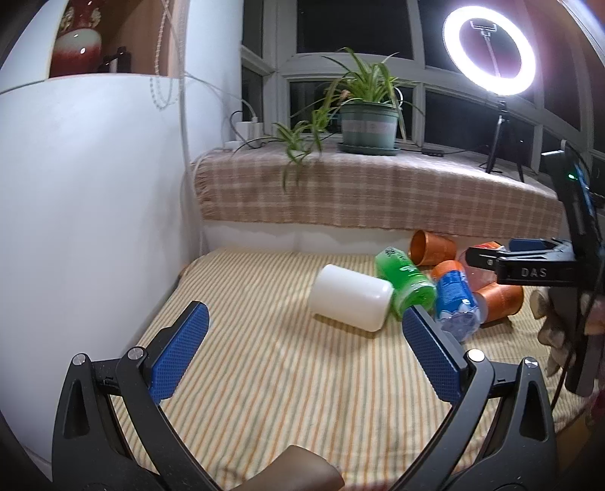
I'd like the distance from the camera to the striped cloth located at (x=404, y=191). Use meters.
0.40m
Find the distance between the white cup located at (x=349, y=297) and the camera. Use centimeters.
28cm
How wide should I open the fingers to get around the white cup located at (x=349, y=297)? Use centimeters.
7cm
